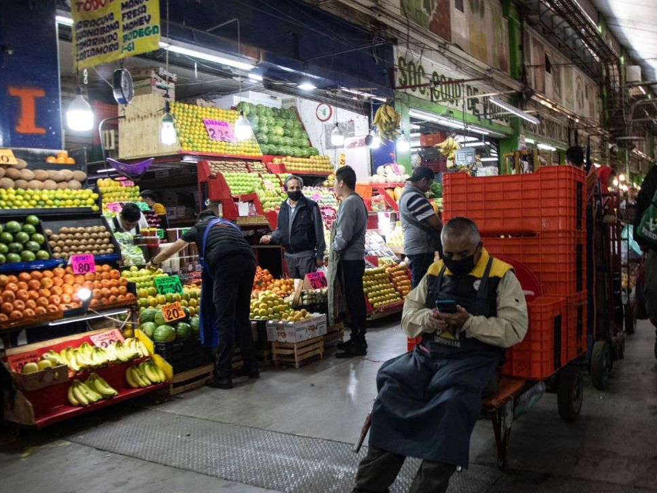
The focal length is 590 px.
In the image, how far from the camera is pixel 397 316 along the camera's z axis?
934 centimetres

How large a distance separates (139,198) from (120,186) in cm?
45

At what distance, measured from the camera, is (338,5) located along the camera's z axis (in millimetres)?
10062

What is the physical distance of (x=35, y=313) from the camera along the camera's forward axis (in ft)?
16.4

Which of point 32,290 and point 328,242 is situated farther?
point 328,242

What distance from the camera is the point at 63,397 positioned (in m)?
4.87

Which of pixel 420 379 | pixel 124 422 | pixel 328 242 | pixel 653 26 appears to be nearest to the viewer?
pixel 420 379

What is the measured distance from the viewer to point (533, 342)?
368 cm

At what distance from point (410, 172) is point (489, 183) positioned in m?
8.45

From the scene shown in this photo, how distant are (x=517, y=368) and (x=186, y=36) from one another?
19.3 feet

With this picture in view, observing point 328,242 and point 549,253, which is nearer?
point 549,253

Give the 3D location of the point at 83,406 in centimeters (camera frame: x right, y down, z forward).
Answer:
(-200, 131, 488)

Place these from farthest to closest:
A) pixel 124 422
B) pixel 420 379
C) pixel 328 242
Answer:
1. pixel 328 242
2. pixel 124 422
3. pixel 420 379

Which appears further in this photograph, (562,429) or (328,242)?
(328,242)

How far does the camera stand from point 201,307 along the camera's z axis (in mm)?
5981

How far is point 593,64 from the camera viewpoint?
79.5 feet

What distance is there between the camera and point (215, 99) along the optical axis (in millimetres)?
15256

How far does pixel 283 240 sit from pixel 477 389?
4.82m

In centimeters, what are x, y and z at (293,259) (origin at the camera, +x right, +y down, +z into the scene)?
(-45, 16, 763)

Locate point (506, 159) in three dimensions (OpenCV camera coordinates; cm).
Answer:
(166, -81, 543)

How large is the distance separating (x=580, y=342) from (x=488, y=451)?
119cm

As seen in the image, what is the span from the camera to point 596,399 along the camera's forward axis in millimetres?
4771

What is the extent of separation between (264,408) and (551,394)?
250cm
